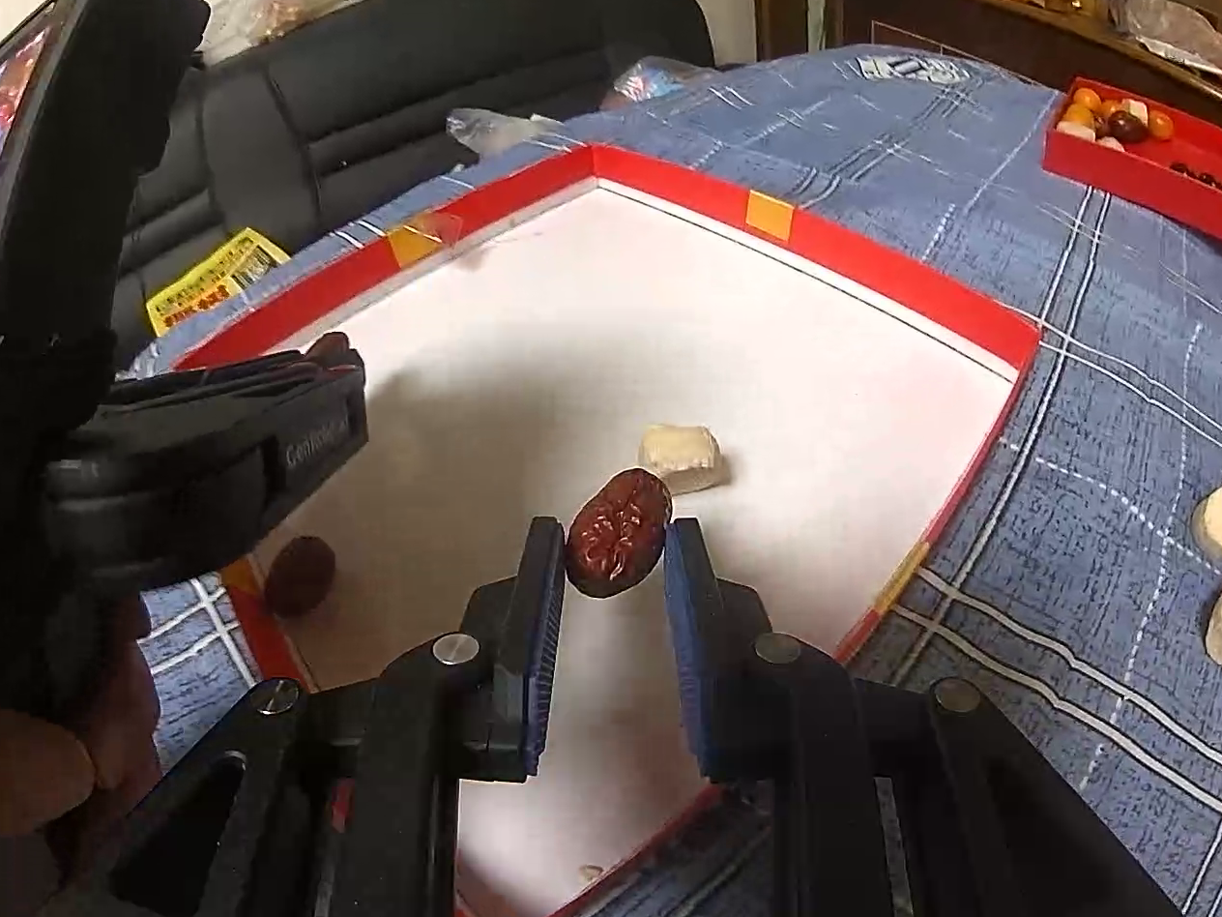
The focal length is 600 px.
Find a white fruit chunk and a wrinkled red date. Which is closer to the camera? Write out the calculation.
White fruit chunk: pixel (684, 458), depth ≈ 15.9 cm
Wrinkled red date: pixel (619, 549), depth ≈ 10.9 cm
Comparison: 10.9 < 15.9
Answer: wrinkled red date
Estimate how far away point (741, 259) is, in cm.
26.2
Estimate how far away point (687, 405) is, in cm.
20.4
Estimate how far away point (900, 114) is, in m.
0.395
